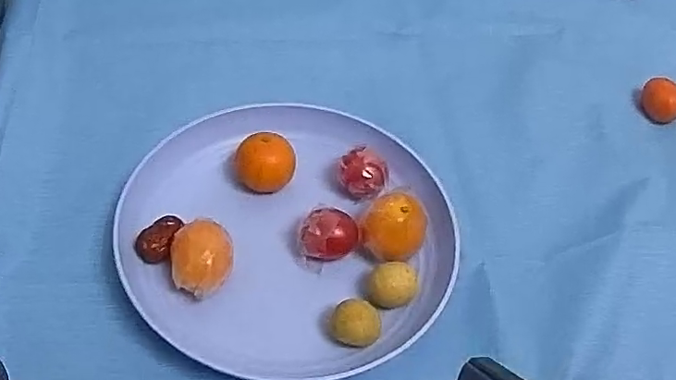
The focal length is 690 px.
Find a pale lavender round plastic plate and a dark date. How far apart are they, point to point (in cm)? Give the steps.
Pale lavender round plastic plate: at (260, 327), depth ~ 37.5 cm
Dark date: at (153, 243), depth ~ 38.8 cm
Gap across the image ~ 7.6 cm
Depth gap = 38.8 - 37.5 = 1.3 cm
Total distance = sqrt(gap across the image**2 + depth gap**2) = sqrt(7.6**2 + 1.3**2) = 7.7 cm
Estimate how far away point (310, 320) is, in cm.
37.7
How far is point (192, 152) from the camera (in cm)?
44.4
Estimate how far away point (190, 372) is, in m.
0.36
